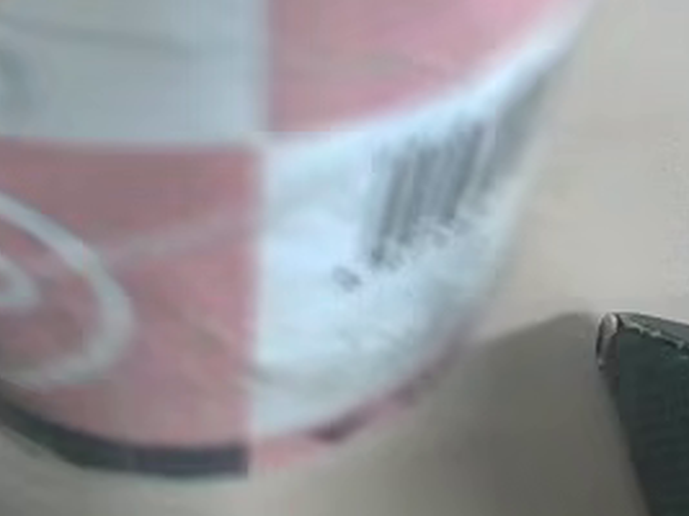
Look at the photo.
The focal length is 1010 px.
- How far into the scene is the spot at pixel 646,354, counting from the camera? [inches] Use a full sentence.
- The photo places the spot at pixel 646,354 at a depth of 3.6 inches.
- Is the spot at pixel 86,310 out past 4.5 inches from the camera? Return a boolean.
- false
- Check whether the distance from the camera to the spot at pixel 83,442 is below 8 inches. Return a boolean.
- true
- Based on this photo, what's the distance between the spot at pixel 32,148 and the spot at pixel 109,331? [inches] Use a full sentence.
- The direct distance between the spot at pixel 32,148 and the spot at pixel 109,331 works out to 0.7 inches.
- Please estimate how far the spot at pixel 460,14 lies from the spot at pixel 86,310. [inches] Use a full sentence.
- Taking depth into account, the spot at pixel 460,14 and the spot at pixel 86,310 are 1.3 inches apart.
- So how far away from us is the spot at pixel 460,14 in this picture? [inches] Use a full sentence.
- The distance between the lens and the spot at pixel 460,14 is 2.6 inches.
